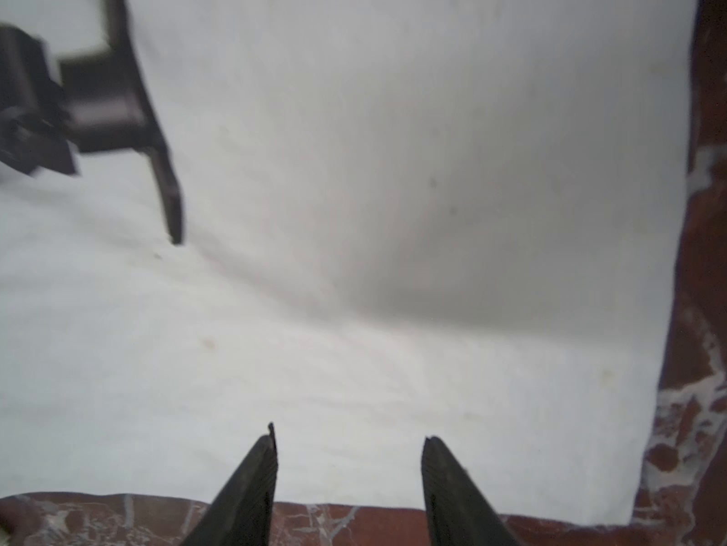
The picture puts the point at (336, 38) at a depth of 11.7 centimetres.
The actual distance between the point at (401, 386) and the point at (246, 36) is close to 15.4 centimetres.
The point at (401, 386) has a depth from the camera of 14.8 centimetres.
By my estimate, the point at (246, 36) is 11.8 centimetres from the camera.
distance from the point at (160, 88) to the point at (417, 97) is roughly 10.6 centimetres
